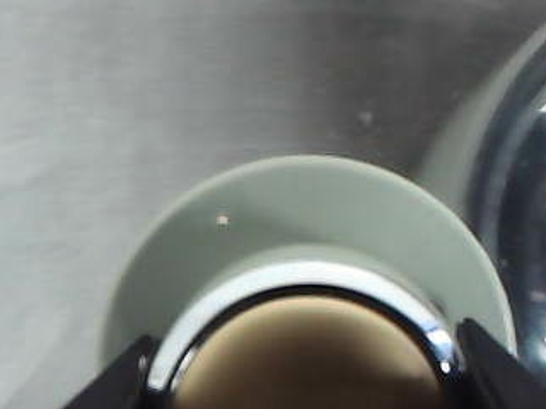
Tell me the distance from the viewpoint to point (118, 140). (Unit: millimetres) About 451 millimetres
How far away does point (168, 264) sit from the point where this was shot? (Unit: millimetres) About 125 millimetres
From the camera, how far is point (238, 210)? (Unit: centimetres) About 13 centimetres
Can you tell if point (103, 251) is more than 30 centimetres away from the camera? Yep
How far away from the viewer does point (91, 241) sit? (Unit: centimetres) About 44 centimetres
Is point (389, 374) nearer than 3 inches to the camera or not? Nope
